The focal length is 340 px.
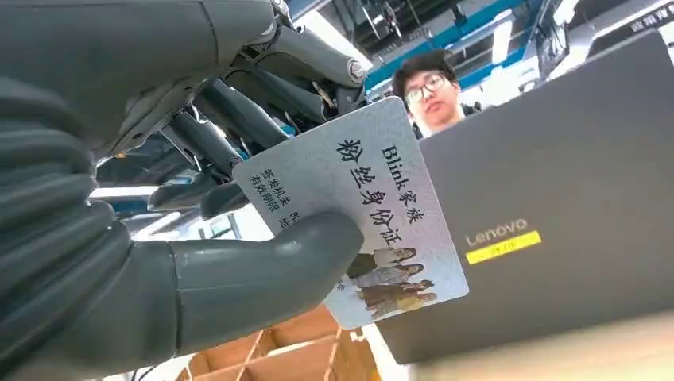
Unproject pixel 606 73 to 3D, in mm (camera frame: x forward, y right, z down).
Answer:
(309, 239, -112)

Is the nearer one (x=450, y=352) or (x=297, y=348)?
(x=297, y=348)

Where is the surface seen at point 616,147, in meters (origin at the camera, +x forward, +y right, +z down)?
(0.321, 0.256, -0.046)

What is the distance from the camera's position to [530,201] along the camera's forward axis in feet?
1.154

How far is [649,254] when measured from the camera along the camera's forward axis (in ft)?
1.092

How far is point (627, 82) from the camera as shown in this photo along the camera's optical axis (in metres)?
0.307

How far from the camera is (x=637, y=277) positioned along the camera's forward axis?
340 mm

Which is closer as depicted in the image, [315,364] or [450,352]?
[315,364]

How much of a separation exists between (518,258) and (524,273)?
1.9cm

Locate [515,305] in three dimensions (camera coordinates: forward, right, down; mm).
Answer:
(379, 190, 122)

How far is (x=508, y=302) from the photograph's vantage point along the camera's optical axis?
38.0 centimetres

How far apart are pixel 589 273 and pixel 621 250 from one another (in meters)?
0.037

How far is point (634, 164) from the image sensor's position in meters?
0.320

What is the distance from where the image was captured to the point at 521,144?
0.342 meters

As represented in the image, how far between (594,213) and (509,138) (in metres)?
0.112

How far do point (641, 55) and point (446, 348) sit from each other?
358 millimetres

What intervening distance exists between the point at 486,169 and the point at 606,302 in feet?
0.610

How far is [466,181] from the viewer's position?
0.364 metres

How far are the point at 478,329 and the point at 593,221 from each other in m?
0.170

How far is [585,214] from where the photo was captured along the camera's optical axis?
34.0cm
